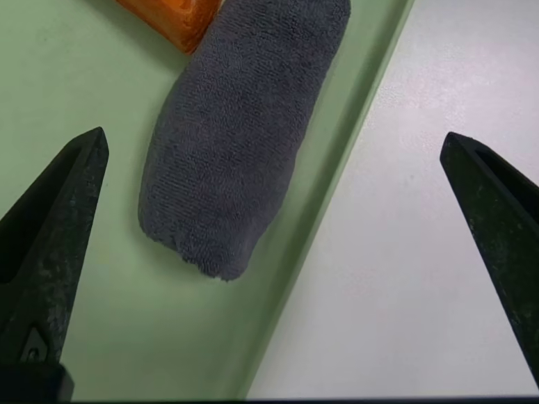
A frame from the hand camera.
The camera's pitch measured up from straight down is 4 degrees.
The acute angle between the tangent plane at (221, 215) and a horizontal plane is 10 degrees.
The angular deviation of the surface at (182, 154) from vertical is 66 degrees.
